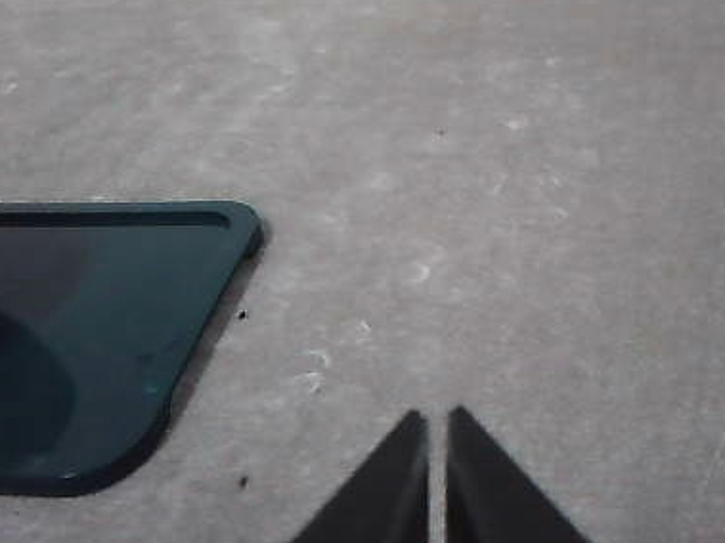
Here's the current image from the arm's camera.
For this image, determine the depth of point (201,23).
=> I'd estimate 633 mm.
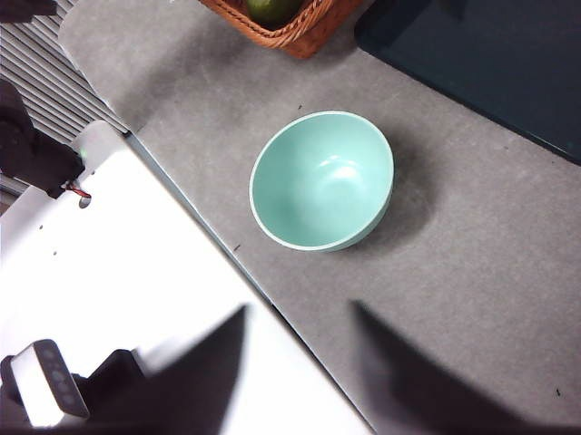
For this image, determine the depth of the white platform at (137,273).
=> I'd estimate 427 mm.
